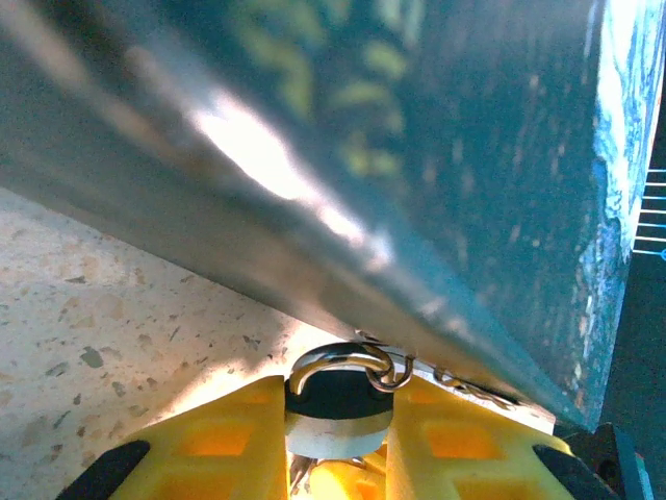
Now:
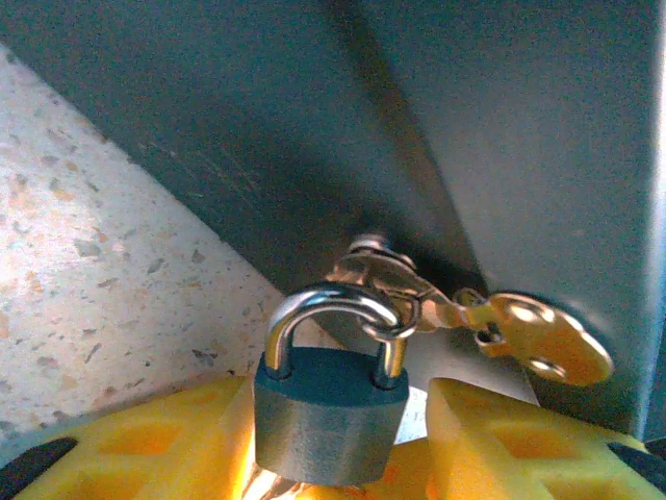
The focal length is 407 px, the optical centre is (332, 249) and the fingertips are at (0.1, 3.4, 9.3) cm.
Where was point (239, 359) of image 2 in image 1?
[276, 346]
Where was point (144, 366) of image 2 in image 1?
[208, 347]
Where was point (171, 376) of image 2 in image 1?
[227, 356]
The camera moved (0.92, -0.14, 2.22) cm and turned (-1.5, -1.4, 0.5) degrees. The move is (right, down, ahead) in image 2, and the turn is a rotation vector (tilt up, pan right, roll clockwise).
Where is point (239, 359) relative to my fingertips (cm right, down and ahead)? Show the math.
In image 1: (276, 346)
Lens distortion: small
Without the rotation = (276, 346) rotated by (1.5, 1.4, -0.5) degrees = (287, 335)
Disparity in x = 287 - 239 = 48 px
Pixels from centre = 287 - 332 = -45 px
Depth = (focal length * move right - pixels from centre * move ahead) / disparity = (407 * 0.92 - (-45) * 2.22) / 48 = (374.44 - (-99.9)) / 48 = 474.34 / 48 = 9.9 cm
Right of the camera = (x - centre x) * depth / focal length = (239 - 332) * 9.9 / 407 = -2.3 cm
Down from the camera = (y - centre y) * depth / focal length = (359 - 249) * 9.9 / 407 = 2.7 cm
Offset = (right, down, depth) - fingertips = (-2.3, 2.7, 9.9) - (0.1, 3.4, 9.3) = (-2.4, -0.7, 0.6) cm
Between the fingers? maybe
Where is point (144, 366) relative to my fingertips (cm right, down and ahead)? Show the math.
In image 1: (208, 347)
Lens distortion: small
Without the rotation = (208, 347) rotated by (1.5, 1.4, -0.5) degrees = (220, 336)
Disparity in x = 220 - 144 = 76 px
Pixels from centre = 220 - 332 = -112 px
Depth = (focal length * move right - pixels from centre * move ahead) / disparity = (407 * 0.92 - (-112) * 2.22) / 76 = (374.44 - (-248.64)) / 76 = 623.08 / 76 = 8.2 cm
Right of the camera = (x - centre x) * depth / focal length = (144 - 332) * 8.2 / 407 = -3.8 cm
Down from the camera = (y - centre y) * depth / focal length = (366 - 249) * 8.2 / 407 = 2.4 cm
Offset = (right, down, depth) - fingertips = (-3.8, 2.4, 8.2) - (0.1, 3.4, 9.3) = (-3.9, -1.0, -1.1) cm
Between the fingers? maybe
